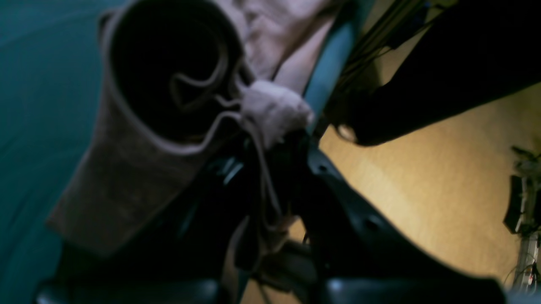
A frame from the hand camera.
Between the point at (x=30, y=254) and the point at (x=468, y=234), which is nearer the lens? The point at (x=30, y=254)
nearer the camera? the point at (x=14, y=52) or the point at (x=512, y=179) The point at (x=14, y=52)
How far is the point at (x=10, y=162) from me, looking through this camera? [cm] 17.9 centimetres
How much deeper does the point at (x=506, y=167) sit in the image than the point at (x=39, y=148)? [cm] 136.0 centimetres
